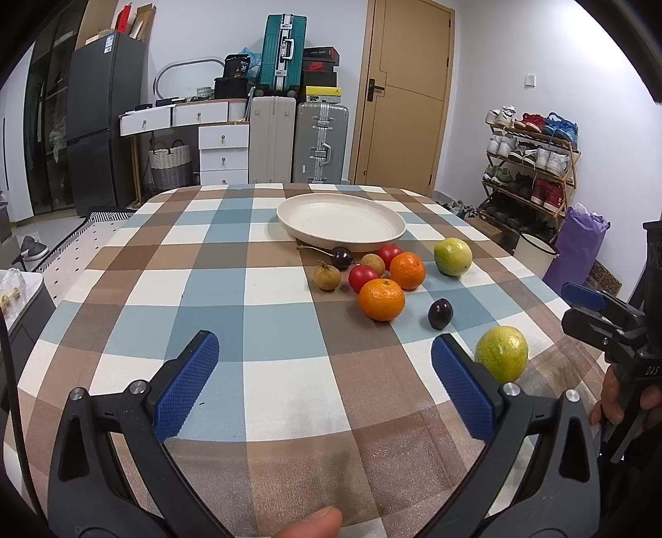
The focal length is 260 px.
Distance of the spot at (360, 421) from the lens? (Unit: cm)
18.3 centimetres
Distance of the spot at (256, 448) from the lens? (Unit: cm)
15.2 centimetres
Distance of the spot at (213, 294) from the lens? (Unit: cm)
30.4 centimetres
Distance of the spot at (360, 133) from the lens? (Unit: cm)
297.0 centimetres
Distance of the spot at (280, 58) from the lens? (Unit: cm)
181.3 centimetres
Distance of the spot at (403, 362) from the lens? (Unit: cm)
24.2 centimetres
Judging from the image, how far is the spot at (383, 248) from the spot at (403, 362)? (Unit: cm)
20.1 centimetres
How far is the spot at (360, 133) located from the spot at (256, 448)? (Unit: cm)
337.1 centimetres
